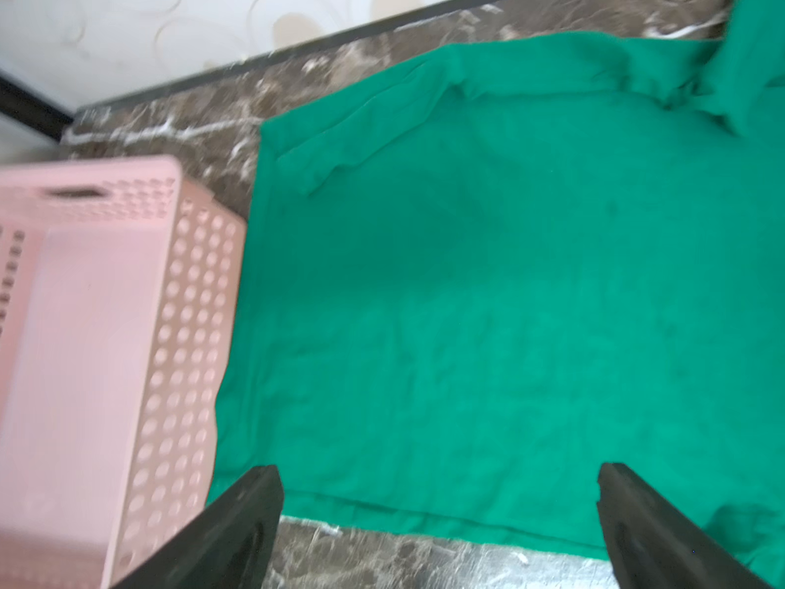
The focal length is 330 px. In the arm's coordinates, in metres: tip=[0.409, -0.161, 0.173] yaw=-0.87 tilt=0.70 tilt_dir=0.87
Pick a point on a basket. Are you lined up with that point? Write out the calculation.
Basket: pixel (186, 303)
Where the gripper would land, going straight down: (468, 412)
Gap right in the picture ≈ -0.205 m
Gap up in the picture ≈ 0.076 m
Picture right, in the arm's axes = (cos(yaw), sin(yaw)) = (cos(-0.87), sin(-0.87)) = (0.645, -0.764)
Picture up, in the arm's axes = (-sin(yaw), cos(yaw)) = (0.764, 0.645)
Move = gap right · picture right + gap up · picture up = -0.205 · (0.645, -0.764) + 0.076 · (0.764, 0.645) = (-0.074, 0.206) m
New position = tip + move = (0.409, -0.161) + (-0.074, 0.206) = (0.335, 0.045) m
Length of the move = √((-0.074)² + 0.206²) = 0.219 m
Lined up (within 0.02 m)? 0.219 ≥ 0.02, so no
